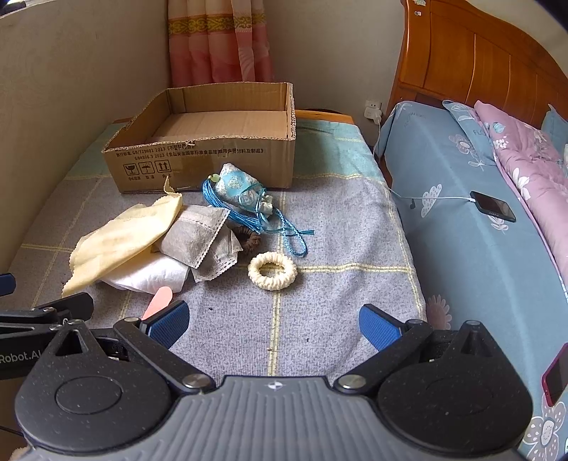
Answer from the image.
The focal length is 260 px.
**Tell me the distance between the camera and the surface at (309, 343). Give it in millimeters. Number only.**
216

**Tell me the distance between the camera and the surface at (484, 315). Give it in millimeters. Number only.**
426

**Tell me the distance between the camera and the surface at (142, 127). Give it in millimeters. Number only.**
370

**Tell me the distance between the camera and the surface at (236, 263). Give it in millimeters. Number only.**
270

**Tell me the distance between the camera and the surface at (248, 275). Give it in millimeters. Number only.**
262

